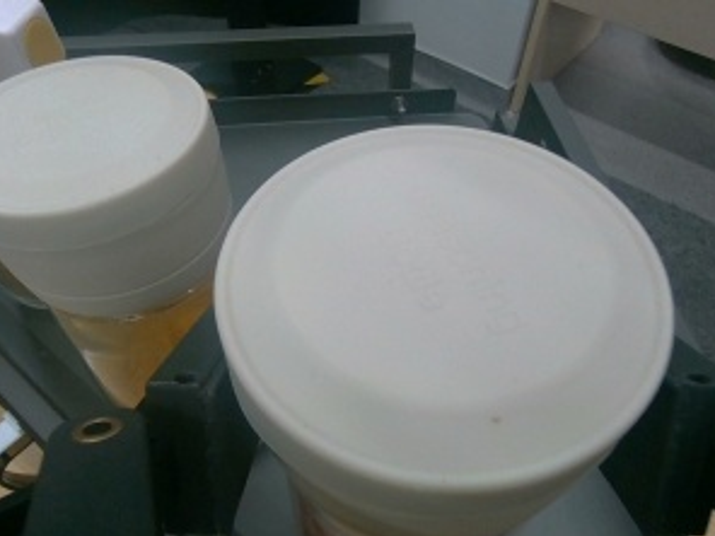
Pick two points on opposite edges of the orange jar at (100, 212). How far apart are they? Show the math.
True size ≈ 5.3 cm
Edges: (19, 280), (212, 119)
Size in the image = sqrt((212 - 19)^2 + (280 - 119)^2) = 251 px
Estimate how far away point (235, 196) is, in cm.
27.1
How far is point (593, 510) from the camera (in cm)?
18.5
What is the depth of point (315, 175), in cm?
7.6
